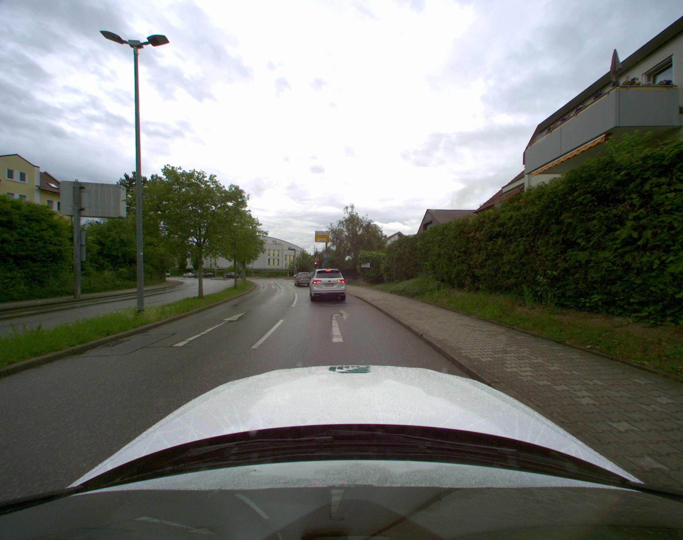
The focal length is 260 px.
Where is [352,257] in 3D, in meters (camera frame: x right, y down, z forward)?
(0.88, -1.38, 33.58)

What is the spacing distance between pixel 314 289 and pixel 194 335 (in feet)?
21.0

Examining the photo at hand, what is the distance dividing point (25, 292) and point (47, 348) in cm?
1511

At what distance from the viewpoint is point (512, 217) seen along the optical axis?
21.6 ft

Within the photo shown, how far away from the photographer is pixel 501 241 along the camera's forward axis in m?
7.19

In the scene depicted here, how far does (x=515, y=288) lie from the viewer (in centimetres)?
692

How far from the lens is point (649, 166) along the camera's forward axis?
155 inches

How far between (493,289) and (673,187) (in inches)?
193

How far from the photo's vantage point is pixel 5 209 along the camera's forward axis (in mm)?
13577

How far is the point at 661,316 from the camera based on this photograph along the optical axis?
3.87 m

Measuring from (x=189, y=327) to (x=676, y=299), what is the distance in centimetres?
994

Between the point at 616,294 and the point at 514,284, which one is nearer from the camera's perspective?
the point at 616,294

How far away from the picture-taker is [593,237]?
183 inches

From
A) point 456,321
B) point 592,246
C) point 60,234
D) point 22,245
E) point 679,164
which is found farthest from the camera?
point 60,234

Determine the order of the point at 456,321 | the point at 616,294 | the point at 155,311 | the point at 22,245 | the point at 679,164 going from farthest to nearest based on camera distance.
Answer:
the point at 22,245
the point at 155,311
the point at 456,321
the point at 616,294
the point at 679,164

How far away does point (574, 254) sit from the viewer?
5.04m

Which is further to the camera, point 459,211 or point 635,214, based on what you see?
point 459,211

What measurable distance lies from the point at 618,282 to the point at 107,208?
2318cm

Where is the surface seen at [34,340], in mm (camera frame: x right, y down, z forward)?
(-5977, 1349, 4894)

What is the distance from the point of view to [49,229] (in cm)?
1600

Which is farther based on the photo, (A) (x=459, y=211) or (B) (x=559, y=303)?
(A) (x=459, y=211)

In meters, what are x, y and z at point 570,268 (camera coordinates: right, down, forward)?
(4.55, -0.01, 5.18)

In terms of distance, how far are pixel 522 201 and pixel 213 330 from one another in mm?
8704
